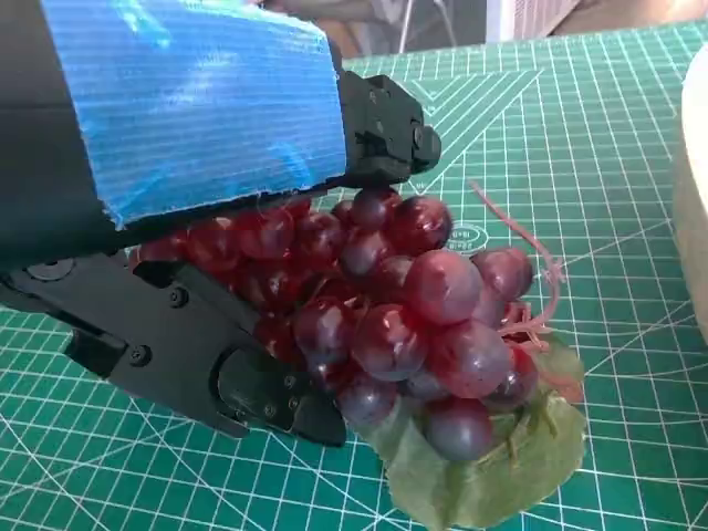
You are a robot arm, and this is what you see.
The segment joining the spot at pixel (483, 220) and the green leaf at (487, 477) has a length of 11.1 cm.
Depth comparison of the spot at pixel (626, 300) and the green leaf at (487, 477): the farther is the spot at pixel (626, 300).
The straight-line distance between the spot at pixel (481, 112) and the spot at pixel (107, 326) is 23.2 cm.
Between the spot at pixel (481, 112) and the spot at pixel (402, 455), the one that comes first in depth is the spot at pixel (402, 455).
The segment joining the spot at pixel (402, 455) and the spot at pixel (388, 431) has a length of 0.7 cm.
